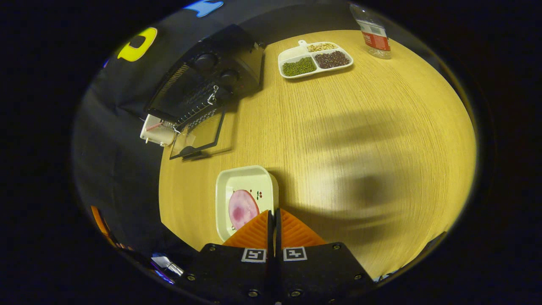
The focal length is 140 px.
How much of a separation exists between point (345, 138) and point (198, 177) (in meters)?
0.321

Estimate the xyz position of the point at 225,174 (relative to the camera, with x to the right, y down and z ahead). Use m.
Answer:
(-0.074, 0.034, 0.203)

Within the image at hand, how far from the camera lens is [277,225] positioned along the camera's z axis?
108 mm

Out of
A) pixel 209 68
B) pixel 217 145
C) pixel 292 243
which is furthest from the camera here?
pixel 217 145

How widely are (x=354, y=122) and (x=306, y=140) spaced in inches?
2.91

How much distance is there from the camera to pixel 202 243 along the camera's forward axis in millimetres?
239

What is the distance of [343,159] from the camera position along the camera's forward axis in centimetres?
15.1

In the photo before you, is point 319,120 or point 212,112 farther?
point 212,112

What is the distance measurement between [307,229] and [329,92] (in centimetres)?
21.3

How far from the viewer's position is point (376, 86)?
14.0 cm

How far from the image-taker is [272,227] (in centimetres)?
10.6

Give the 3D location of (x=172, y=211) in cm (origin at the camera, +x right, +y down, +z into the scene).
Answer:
(-37.1, 23.4, 35.7)

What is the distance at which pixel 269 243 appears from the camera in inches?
3.16

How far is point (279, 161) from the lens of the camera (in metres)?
0.198

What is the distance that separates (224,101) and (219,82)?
5.0 centimetres

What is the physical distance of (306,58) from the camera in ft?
0.682

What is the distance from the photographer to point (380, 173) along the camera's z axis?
0.121 m

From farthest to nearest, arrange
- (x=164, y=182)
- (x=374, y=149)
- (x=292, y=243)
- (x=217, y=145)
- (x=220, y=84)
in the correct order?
(x=164, y=182) > (x=217, y=145) > (x=220, y=84) > (x=374, y=149) > (x=292, y=243)

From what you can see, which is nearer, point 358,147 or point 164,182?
point 358,147

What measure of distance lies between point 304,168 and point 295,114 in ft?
0.322

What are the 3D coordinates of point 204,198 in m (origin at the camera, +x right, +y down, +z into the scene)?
(-0.155, 0.110, 0.266)

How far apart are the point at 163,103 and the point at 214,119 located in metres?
0.245

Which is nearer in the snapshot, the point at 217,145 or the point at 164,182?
the point at 217,145
